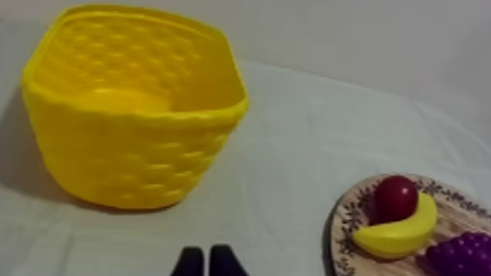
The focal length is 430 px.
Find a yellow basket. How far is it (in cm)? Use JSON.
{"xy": [129, 146], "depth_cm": 31.9}
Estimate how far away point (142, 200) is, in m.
0.369
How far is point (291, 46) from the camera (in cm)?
68.2
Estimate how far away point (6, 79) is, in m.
0.517
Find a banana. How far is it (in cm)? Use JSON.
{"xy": [394, 239], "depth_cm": 37.2}
